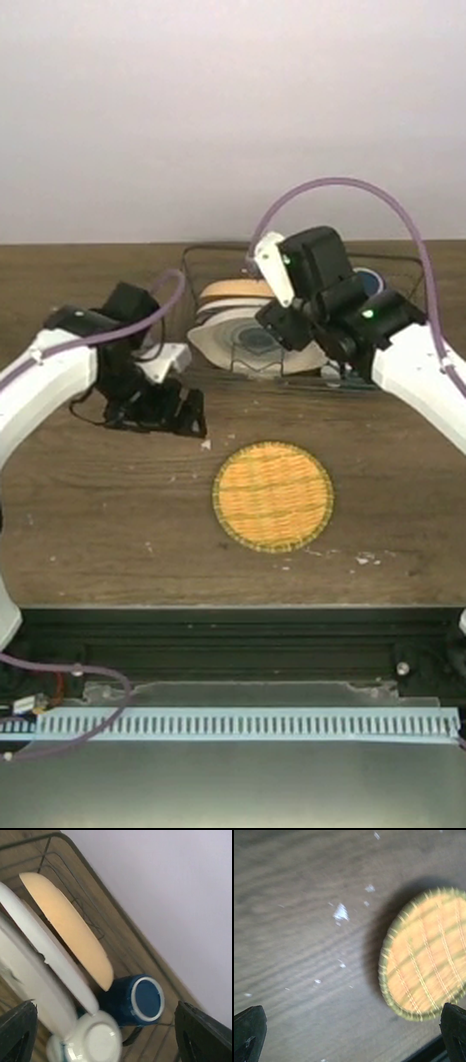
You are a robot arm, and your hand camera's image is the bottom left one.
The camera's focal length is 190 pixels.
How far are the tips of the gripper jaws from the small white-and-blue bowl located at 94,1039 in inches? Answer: 7.7 inches
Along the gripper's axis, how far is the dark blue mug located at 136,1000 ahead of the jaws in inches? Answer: 6.4 inches
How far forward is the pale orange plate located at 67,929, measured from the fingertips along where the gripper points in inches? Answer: 4.0 inches
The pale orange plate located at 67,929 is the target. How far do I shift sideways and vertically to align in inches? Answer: 1.5 inches to the left, then 0.2 inches up
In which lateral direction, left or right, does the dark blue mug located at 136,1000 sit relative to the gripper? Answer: right
